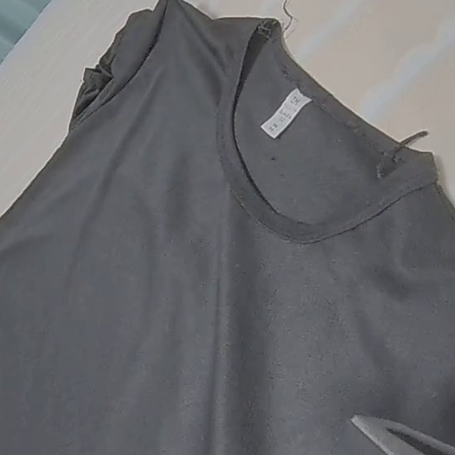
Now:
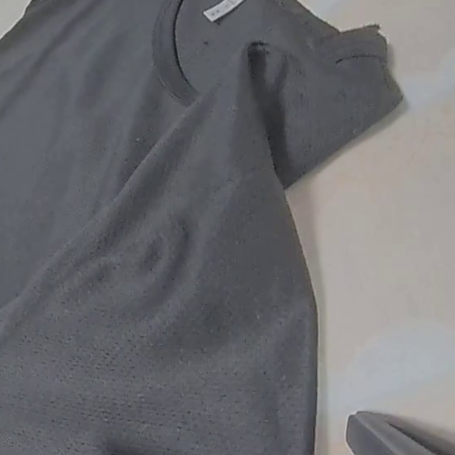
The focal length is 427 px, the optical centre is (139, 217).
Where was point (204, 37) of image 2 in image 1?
[269, 153]
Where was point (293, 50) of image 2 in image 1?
[359, 166]
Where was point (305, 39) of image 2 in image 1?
[367, 153]
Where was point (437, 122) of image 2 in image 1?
out of view
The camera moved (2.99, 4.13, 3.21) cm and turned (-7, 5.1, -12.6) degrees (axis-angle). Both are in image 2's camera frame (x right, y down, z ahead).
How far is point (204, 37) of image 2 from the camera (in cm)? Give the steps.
Same point in image 1: (269, 153)
Lens distortion: too large to triangulate
Depth ~ 20.7 cm
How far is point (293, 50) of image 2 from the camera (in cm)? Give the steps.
Same point in image 1: (359, 166)
Lens distortion: too large to triangulate
Depth ~ 15.9 cm
